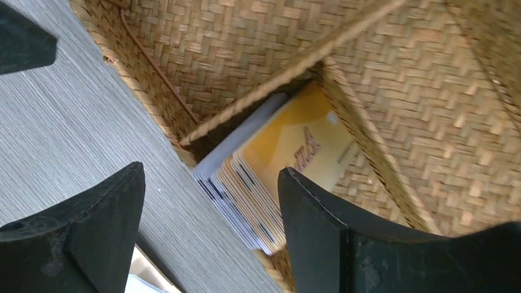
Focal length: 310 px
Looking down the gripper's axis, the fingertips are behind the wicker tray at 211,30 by 0.10 m.
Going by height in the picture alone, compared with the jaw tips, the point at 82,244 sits lower.
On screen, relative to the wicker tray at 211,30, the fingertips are lower.
